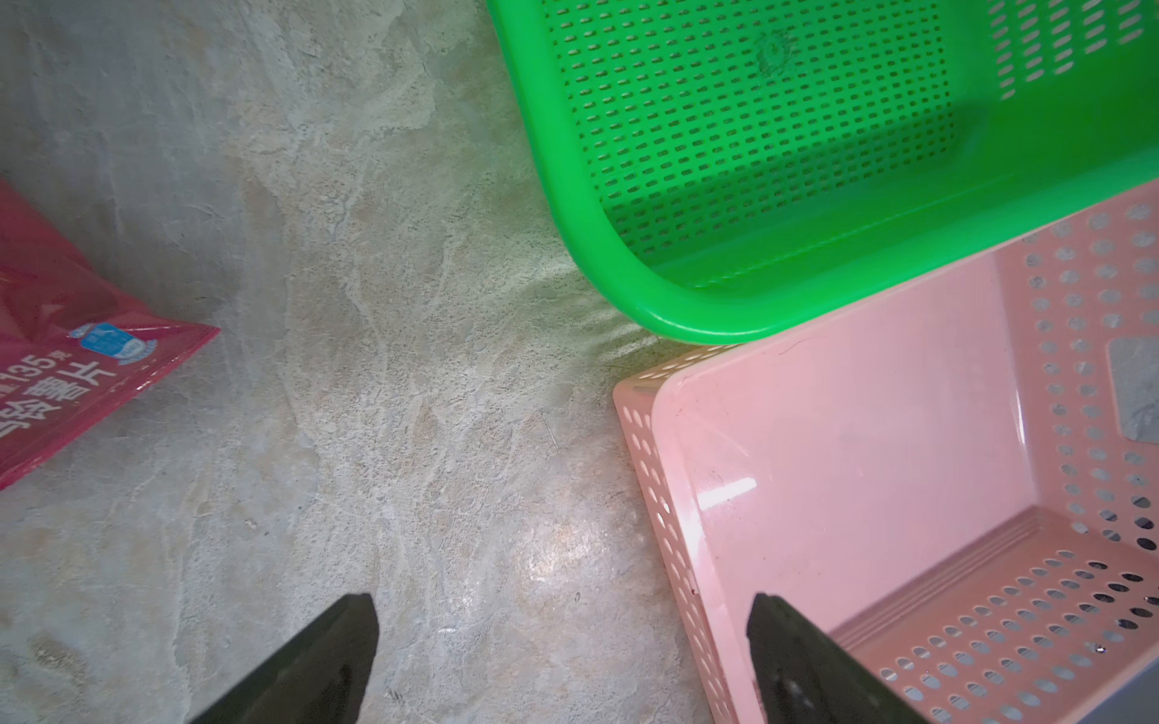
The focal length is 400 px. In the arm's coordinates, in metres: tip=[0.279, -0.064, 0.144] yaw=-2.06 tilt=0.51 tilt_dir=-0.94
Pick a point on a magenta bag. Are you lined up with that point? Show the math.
Magenta bag: pixel (86, 348)
Where the gripper would land: (508, 471)
Gap right in the picture: about -0.145 m
Gap up in the picture: about 0.060 m
Picture right, in the arm's axes = (cos(yaw), sin(yaw)) = (cos(-2.06), sin(-2.06)) = (-0.470, -0.883)
Picture up, in the arm's axes = (-sin(yaw), cos(yaw)) = (0.883, -0.470)
Move = gap right * picture right + gap up * picture up = -0.145 * (-0.470, -0.883) + 0.060 * (0.883, -0.470) = (0.121, 0.100) m
New position = tip + move = (0.279, -0.064) + (0.121, 0.100) = (0.400, 0.036) m
Length of the move = sqrt(0.121^2 + 0.100^2) = 0.157 m
Lined up (within 0.02 m)? 0.157 >= 0.02, so no
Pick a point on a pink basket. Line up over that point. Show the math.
Pink basket: pixel (899, 466)
Where the gripper would land: (508, 471)
Gap right in the picture: about 0.272 m
Gap up in the picture: about -0.010 m
Picture right, in the arm's axes = (cos(yaw), sin(yaw)) = (cos(-2.06), sin(-2.06)) = (-0.470, -0.883)
Picture up, in the arm's axes = (-sin(yaw), cos(yaw)) = (0.883, -0.470)
Move = gap right * picture right + gap up * picture up = 0.272 * (-0.470, -0.883) + (-0.010) * (0.883, -0.470) = (-0.137, -0.235) m
New position = tip + move = (0.279, -0.064) + (-0.137, -0.235) = (0.142, -0.299) m
Length of the move = sqrt((-0.137)^2 + (-0.235)^2) = 0.272 m
Already lined up (within 0.02 m)? 0.272 >= 0.02, so no
